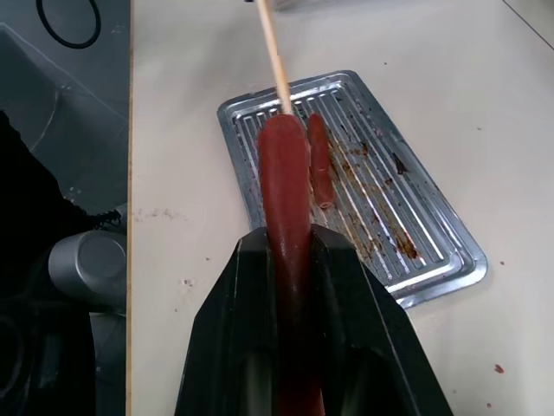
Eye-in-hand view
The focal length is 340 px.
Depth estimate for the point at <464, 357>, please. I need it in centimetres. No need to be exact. 20 cm
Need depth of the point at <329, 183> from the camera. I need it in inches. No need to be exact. 10 in
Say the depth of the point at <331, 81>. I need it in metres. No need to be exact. 0.31 m
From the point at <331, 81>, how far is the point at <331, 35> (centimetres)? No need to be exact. 7 cm
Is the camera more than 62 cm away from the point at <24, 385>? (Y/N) N
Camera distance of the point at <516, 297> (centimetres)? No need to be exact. 21 cm
